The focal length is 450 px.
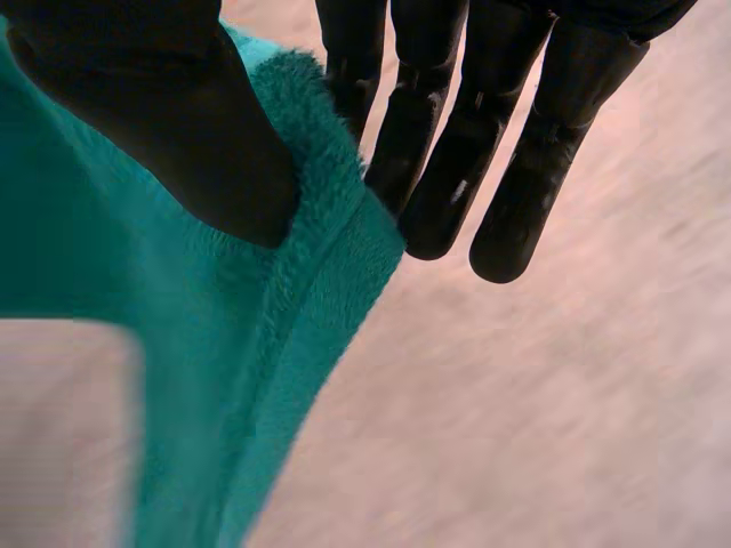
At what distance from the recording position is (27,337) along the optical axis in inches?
21.90

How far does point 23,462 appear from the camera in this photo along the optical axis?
0.507m

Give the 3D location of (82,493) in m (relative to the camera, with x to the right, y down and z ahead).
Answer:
(-0.313, 0.251, 0.500)

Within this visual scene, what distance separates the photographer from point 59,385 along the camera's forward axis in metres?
0.537

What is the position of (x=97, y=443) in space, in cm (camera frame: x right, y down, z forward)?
(-30.5, 20.1, 51.6)

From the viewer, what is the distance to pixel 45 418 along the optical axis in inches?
20.63

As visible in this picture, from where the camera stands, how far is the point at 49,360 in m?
0.548

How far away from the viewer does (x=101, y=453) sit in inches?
20.17

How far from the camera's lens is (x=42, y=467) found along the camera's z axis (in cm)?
50.6

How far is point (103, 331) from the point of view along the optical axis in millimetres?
560

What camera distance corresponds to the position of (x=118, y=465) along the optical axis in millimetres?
511
